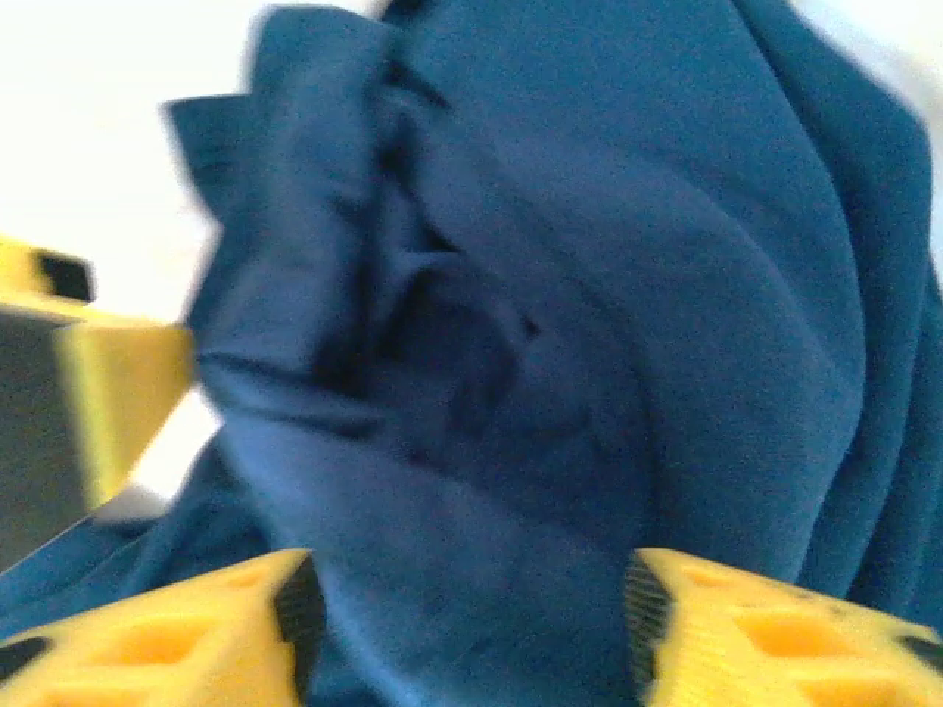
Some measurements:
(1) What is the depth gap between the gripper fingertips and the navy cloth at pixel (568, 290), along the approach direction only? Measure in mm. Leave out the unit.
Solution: 53
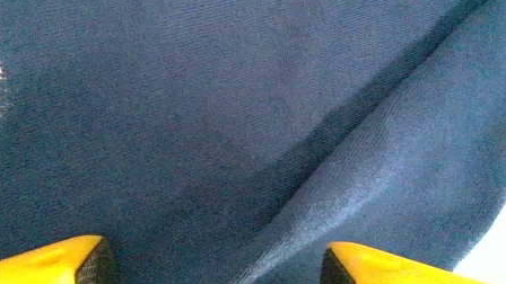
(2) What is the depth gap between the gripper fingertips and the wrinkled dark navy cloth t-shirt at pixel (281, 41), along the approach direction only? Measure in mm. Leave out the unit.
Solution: 34
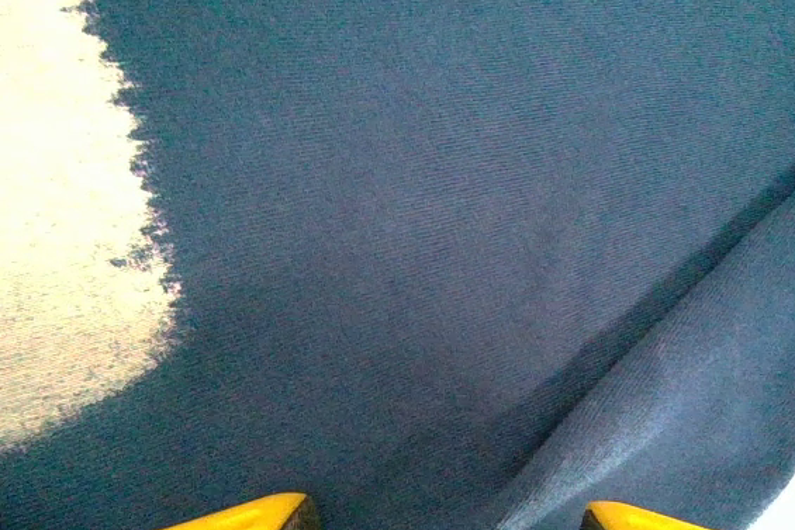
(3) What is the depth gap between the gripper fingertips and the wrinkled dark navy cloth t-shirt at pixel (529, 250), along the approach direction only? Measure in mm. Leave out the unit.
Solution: 41
